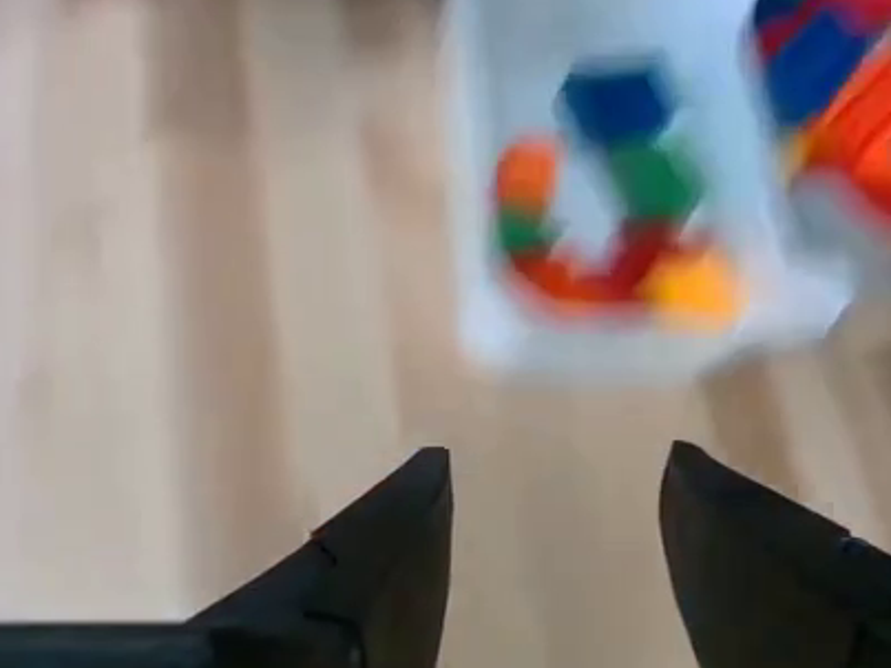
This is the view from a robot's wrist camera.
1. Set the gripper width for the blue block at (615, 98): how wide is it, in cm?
Width-wise, the blue block at (615, 98) comes in at 5.1 centimeters.
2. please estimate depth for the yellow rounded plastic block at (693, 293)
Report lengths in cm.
The distance from the camera to the yellow rounded plastic block at (693, 293) is 31.7 centimeters.
